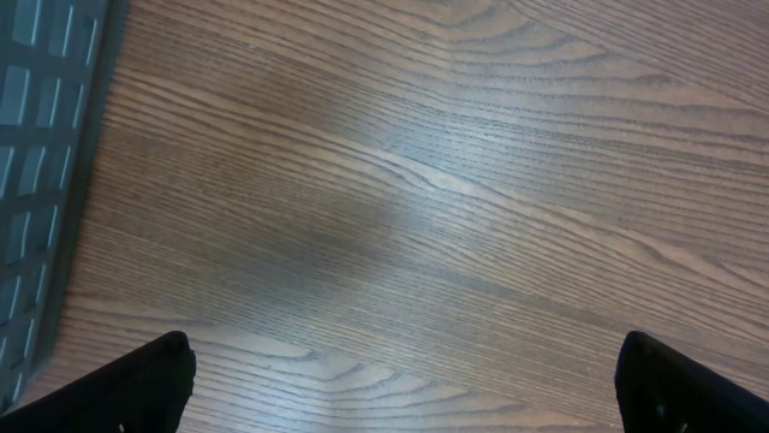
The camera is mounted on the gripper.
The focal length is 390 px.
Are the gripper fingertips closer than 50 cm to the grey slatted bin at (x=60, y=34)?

yes

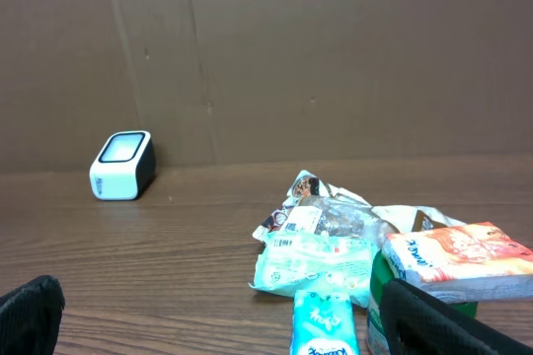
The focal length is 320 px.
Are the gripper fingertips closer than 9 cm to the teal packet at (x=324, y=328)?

no

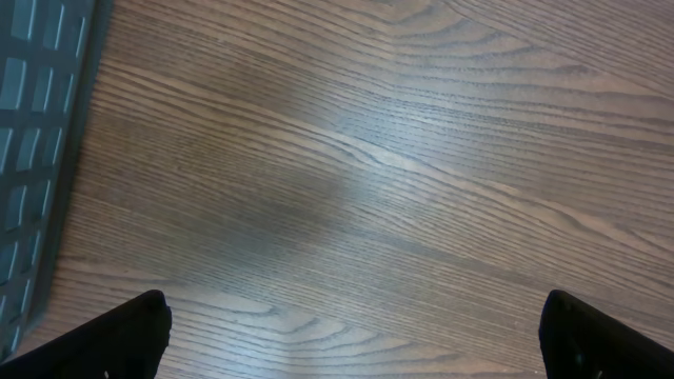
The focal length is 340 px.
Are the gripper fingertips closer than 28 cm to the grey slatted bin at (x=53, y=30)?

yes

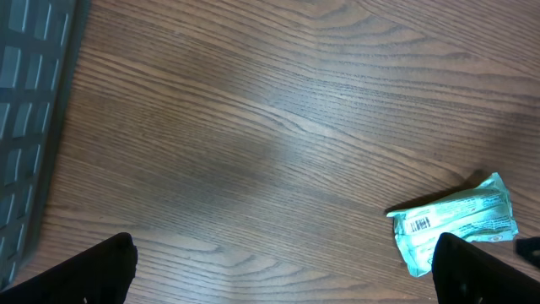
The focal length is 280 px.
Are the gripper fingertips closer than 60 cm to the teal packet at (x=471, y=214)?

yes

